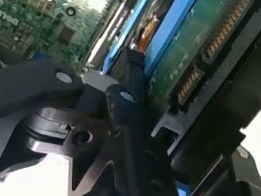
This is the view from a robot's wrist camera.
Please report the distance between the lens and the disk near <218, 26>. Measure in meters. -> ~0.110 meters.
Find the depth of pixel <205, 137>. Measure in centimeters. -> ~11.9 centimeters.
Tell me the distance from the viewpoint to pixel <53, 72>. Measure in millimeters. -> ~110 millimeters.
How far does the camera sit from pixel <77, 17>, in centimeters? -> ~45.4 centimeters.
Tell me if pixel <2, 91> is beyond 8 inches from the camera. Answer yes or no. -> No.
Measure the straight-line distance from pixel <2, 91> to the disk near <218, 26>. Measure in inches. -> ~2.4 inches.
